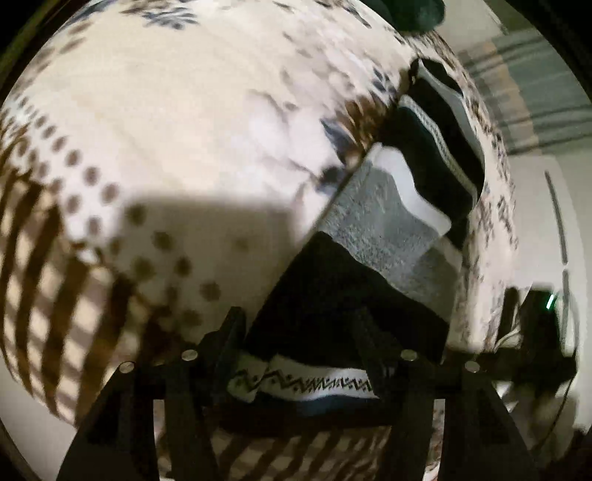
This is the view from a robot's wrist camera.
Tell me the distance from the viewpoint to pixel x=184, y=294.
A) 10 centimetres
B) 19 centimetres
A
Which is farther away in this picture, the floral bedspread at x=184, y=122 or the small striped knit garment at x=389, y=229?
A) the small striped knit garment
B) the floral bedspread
A
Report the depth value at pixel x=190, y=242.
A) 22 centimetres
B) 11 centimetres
B
